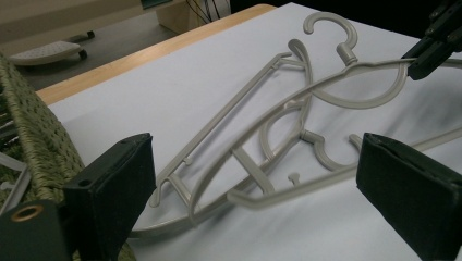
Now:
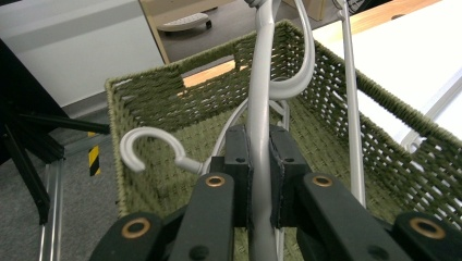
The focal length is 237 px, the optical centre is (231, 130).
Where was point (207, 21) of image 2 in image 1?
[80, 51]
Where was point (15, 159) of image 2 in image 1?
out of view
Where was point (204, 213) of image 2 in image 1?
on the gripper
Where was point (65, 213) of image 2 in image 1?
out of view
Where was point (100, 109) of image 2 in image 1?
out of view
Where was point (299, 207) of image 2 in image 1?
on the gripper
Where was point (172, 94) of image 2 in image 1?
out of view
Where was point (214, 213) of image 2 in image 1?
on the gripper
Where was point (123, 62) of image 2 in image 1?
out of view
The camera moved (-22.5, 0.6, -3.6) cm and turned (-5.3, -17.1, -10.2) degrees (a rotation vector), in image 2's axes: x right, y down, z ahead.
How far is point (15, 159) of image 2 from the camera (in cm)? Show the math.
Same point in image 1: out of view, so can't triangulate
Depth by eye ≈ 94.3 cm
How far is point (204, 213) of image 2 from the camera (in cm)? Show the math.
Same point in image 1: it moves with the camera, so can't triangulate
Depth by eye ≈ 5.9 cm
